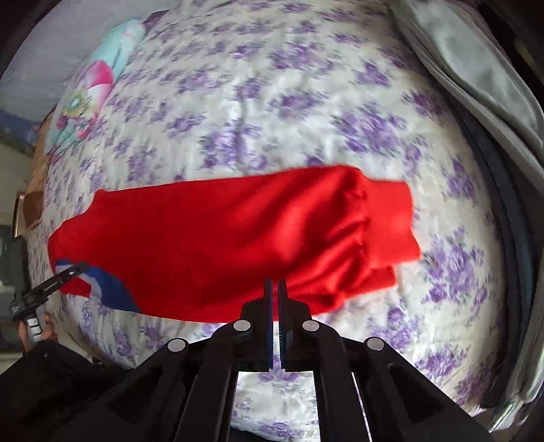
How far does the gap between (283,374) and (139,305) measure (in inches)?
7.56

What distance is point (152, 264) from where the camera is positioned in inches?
8.58

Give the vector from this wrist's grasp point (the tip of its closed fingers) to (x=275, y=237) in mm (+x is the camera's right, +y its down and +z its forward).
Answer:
(1, -32, 46)

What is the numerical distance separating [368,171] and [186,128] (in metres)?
0.226

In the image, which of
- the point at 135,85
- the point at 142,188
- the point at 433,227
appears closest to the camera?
the point at 433,227

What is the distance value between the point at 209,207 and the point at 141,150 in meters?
0.180

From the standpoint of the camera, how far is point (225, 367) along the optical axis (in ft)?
0.178

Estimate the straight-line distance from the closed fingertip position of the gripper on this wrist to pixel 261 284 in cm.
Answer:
4.9

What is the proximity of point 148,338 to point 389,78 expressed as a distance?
44.6 centimetres

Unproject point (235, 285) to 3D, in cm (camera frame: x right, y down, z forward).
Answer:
(-3.5, 4.9, 18.5)

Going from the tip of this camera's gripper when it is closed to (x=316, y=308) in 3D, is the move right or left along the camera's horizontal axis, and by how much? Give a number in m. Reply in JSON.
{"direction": "right", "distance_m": 0.034}

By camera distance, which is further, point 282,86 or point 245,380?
point 282,86

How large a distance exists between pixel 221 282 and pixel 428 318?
19.7cm

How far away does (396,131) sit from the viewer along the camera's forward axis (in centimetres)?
16.8

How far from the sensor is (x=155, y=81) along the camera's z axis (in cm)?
29.3

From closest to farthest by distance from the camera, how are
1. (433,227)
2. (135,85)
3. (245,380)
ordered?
(433,227) → (245,380) → (135,85)

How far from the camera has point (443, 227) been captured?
0.144 metres

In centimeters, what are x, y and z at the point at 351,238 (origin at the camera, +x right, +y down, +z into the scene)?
(5.9, 0.5, 15.2)

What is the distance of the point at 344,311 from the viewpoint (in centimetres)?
16.3

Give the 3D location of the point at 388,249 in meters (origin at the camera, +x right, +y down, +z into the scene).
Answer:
(0.090, 0.014, 0.146)

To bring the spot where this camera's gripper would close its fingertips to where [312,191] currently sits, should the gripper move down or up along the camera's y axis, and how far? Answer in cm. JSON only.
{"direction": "up", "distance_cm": 7.0}

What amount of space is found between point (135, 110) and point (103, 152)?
0.114 meters

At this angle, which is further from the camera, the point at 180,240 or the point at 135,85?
the point at 135,85

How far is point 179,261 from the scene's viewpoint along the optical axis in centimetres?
20.7

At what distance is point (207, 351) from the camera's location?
0.199 ft

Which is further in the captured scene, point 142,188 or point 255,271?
point 142,188

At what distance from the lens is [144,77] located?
1.031ft
